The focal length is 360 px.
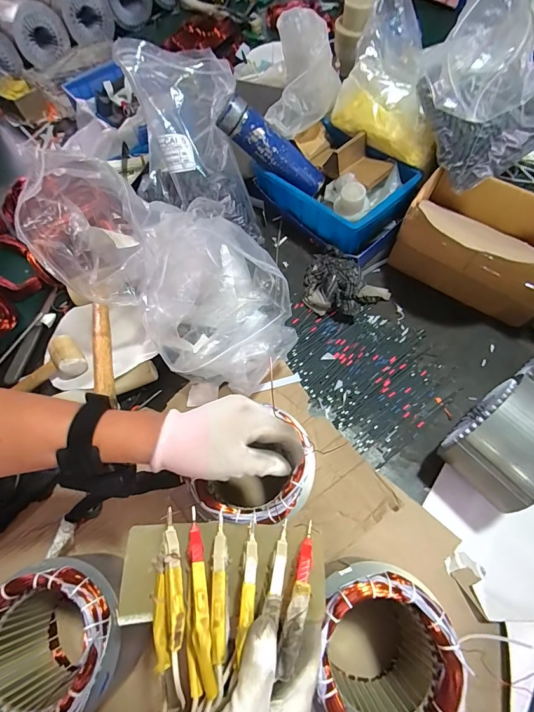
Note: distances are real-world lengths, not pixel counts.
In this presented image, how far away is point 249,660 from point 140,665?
0.321 metres

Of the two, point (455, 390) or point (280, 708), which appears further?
point (455, 390)

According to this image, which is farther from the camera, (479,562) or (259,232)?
(259,232)

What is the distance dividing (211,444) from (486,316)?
0.602 meters

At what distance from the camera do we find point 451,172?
63.2cm

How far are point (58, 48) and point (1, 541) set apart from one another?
135.6 cm

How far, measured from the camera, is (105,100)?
0.988 meters

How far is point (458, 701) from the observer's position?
12.48 inches

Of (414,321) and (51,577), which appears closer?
(51,577)

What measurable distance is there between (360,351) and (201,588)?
0.469 m

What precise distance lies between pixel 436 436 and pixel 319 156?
617 millimetres

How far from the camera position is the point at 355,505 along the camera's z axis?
0.536 metres

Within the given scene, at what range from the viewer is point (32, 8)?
1.025 metres

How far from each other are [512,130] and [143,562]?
801 millimetres

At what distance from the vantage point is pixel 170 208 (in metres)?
0.608

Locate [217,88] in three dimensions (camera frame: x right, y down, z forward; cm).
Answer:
(-9.6, -52.1, 70.5)

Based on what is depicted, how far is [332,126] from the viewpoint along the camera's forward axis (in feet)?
2.578

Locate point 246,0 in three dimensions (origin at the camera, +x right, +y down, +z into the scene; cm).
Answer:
(-7.1, -125.8, 128.3)

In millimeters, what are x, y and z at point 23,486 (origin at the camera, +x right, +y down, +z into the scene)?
(-380, 204, 567)

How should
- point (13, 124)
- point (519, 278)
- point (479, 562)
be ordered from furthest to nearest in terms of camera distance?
point (13, 124) → point (519, 278) → point (479, 562)

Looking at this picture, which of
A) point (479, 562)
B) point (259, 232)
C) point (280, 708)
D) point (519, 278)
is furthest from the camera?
point (259, 232)

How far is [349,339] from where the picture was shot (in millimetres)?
668

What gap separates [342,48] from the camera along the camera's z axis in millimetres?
983
